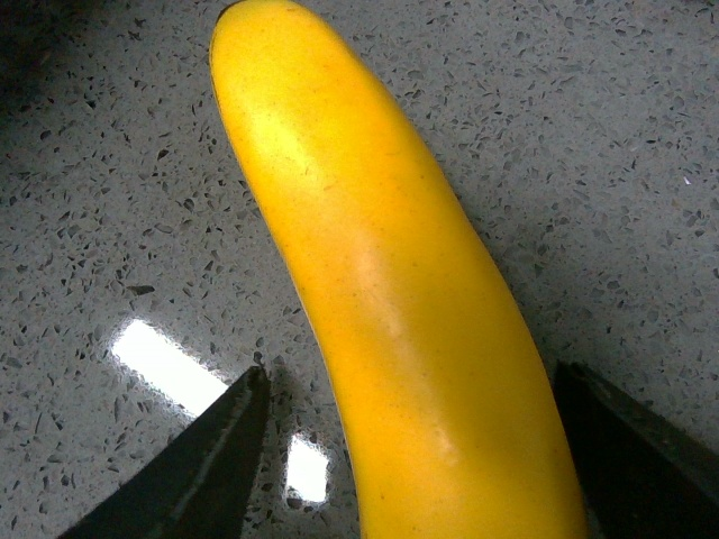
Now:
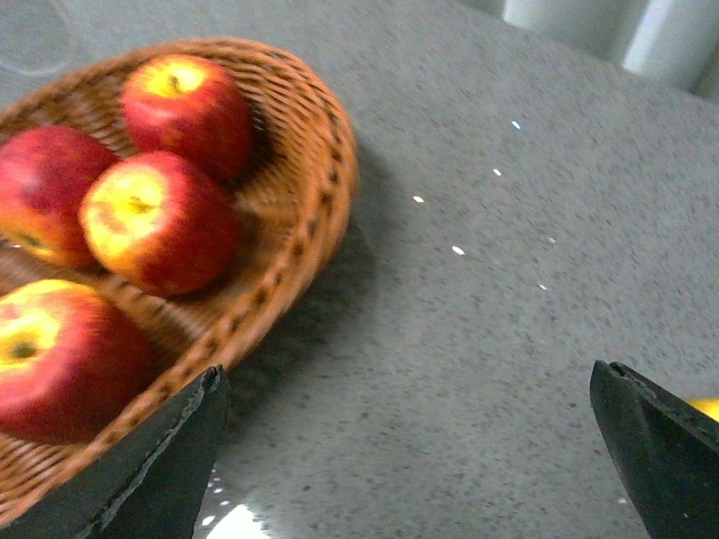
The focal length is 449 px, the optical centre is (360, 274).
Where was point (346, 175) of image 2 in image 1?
out of view
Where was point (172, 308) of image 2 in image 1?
out of view
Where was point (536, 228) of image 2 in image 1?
out of view
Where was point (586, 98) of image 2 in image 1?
out of view
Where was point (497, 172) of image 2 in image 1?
out of view
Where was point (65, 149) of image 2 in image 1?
out of view
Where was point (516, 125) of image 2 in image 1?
out of view
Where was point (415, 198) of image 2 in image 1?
out of view
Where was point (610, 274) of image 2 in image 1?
out of view
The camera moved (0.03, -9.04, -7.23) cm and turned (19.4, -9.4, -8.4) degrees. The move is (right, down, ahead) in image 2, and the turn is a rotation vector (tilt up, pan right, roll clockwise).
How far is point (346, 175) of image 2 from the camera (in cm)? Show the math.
In image 1: out of view, so can't triangulate
Estimated depth ~ 21.4 cm
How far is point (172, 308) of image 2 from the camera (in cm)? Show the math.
In image 1: out of view, so can't triangulate
Estimated depth ~ 24.7 cm
